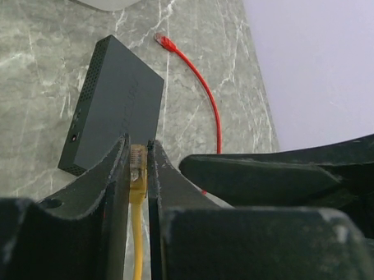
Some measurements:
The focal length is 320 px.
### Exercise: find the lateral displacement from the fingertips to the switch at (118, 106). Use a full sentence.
The lateral offset of the switch at (118, 106) from the gripper fingertips is 3.4 cm to the left.

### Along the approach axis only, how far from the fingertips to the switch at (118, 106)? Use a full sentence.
The forward offset of the switch at (118, 106) from the gripper's fingertips along the gripper's pointing direction is 13.9 cm.

